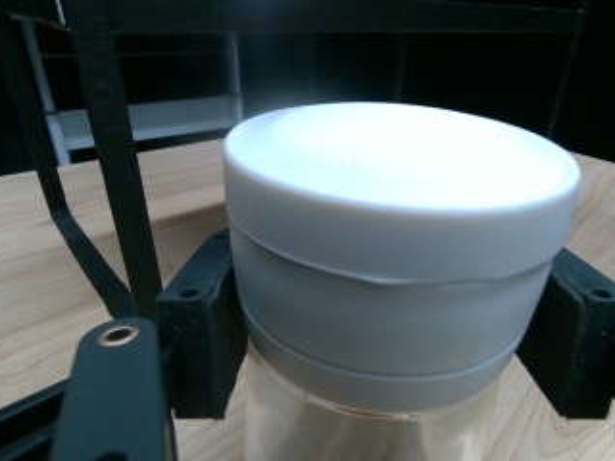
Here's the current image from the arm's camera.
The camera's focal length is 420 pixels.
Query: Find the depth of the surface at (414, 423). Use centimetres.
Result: 7.1 cm
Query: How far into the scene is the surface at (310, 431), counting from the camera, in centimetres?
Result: 7.4 cm
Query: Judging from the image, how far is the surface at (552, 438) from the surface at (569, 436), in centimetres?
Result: 0.7 cm
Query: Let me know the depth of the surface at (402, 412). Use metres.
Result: 0.070 m
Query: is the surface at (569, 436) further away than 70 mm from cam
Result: Yep
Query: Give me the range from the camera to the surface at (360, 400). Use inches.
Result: 2.7 in
